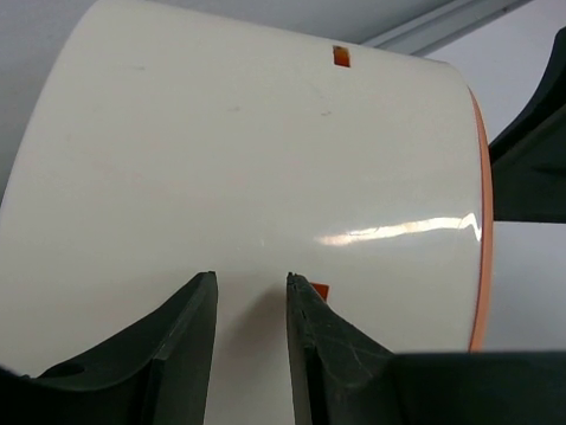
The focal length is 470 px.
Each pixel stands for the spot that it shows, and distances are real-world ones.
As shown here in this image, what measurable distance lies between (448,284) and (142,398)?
0.12m

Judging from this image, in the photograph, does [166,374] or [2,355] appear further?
[2,355]

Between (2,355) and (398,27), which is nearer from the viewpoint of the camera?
(2,355)

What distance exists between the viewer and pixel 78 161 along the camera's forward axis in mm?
152

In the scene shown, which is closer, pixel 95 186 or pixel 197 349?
pixel 197 349

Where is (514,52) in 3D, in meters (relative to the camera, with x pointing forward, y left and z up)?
(0.586, -0.286, 0.198)

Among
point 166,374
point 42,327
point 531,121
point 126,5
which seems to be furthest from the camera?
point 531,121

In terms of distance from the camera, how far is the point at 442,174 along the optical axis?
17.2 cm

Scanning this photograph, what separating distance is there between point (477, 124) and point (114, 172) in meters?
0.14

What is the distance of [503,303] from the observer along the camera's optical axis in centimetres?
44.2

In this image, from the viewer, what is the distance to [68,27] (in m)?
0.32

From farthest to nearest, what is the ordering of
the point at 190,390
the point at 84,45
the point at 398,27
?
the point at 398,27 > the point at 84,45 > the point at 190,390

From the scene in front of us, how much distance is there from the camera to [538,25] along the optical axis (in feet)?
2.02

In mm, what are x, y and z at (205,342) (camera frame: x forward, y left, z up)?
(120, 20, -34)

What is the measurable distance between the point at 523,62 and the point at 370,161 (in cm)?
51.8

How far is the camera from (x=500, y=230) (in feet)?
1.56

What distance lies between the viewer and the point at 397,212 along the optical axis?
0.537 ft

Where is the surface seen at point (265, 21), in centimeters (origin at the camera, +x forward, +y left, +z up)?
(44.3, 1.7, 18.0)

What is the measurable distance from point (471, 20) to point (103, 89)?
1.894 feet

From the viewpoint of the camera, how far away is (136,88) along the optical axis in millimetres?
166

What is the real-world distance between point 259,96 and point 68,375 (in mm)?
128

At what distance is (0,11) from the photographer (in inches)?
10.93

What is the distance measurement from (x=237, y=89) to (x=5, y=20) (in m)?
0.20
